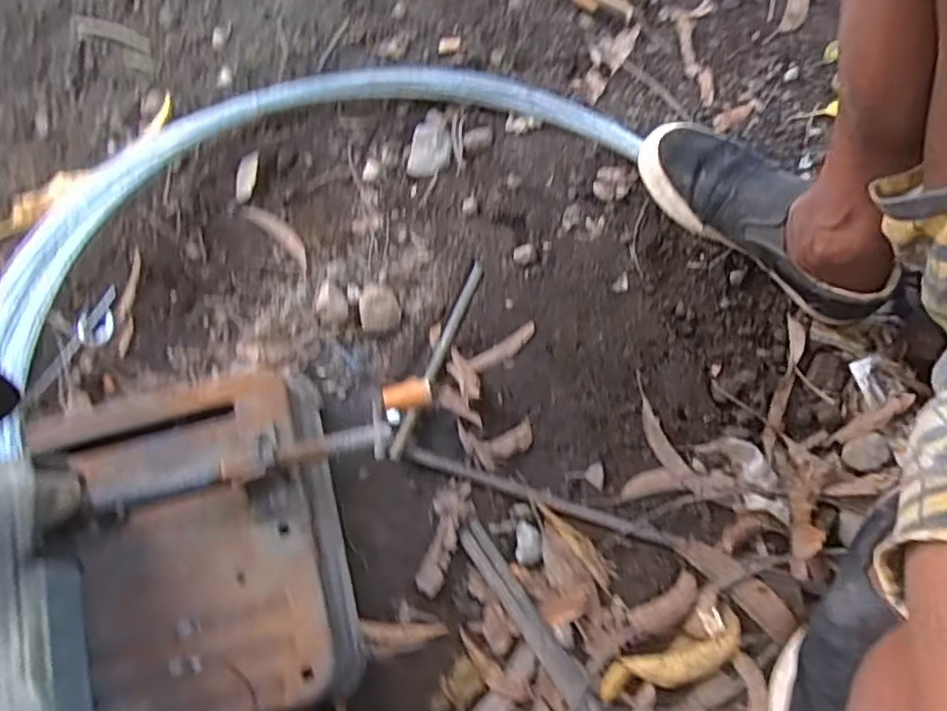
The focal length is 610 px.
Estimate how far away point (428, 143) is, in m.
0.654
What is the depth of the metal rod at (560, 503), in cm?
57.0
